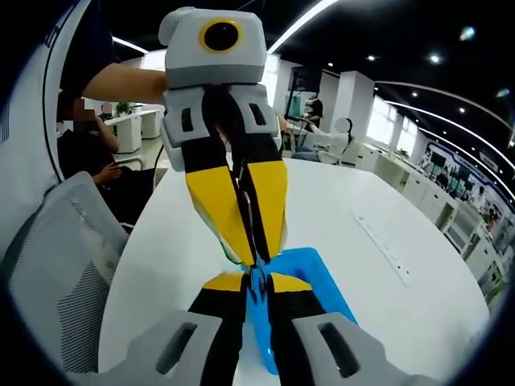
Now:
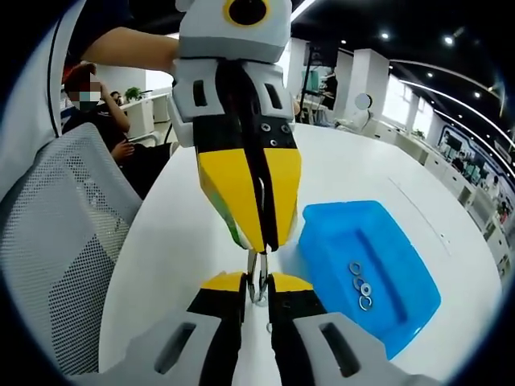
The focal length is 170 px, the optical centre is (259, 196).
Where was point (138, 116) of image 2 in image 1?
[127, 131]
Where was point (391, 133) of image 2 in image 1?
[373, 155]
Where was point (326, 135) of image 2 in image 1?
[296, 168]
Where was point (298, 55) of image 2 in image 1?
[284, 78]
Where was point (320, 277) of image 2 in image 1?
[251, 303]
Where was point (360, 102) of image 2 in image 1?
[340, 126]
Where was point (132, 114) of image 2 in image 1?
[121, 129]
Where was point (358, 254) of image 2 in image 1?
hidden
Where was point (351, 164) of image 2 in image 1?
[312, 200]
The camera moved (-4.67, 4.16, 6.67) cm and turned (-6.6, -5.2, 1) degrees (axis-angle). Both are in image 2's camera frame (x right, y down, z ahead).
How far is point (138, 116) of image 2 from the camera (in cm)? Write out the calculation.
Match in image 1: (127, 131)
Lens distortion: too large to triangulate
Estimated depth ≈ 225.0 cm
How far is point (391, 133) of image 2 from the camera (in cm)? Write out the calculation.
Match in image 1: (373, 155)
Lens distortion: too large to triangulate
Estimated depth ≈ 218.4 cm
